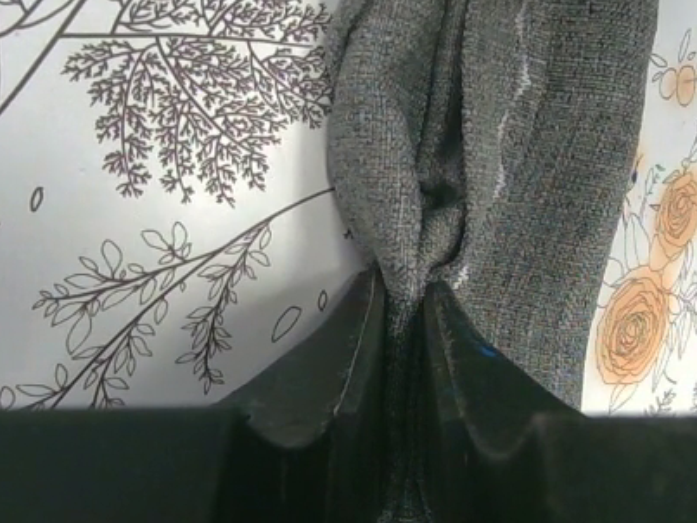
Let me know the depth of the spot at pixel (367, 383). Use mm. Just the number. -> 100
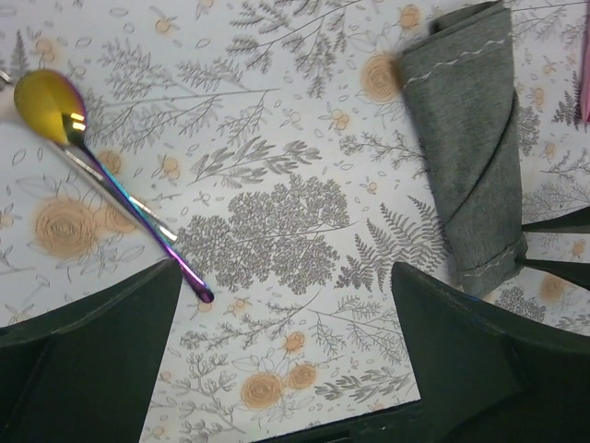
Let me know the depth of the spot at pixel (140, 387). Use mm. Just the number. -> 111
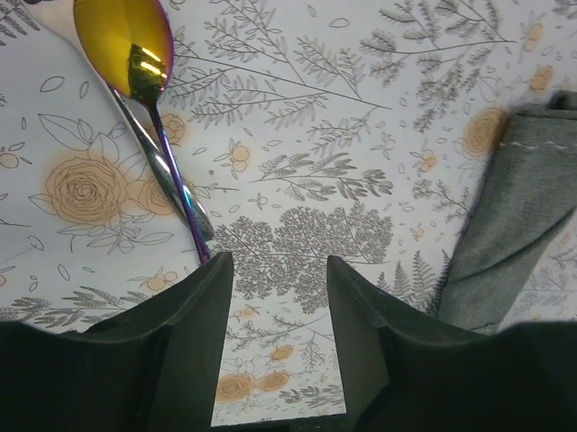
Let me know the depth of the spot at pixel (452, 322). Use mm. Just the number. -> 341
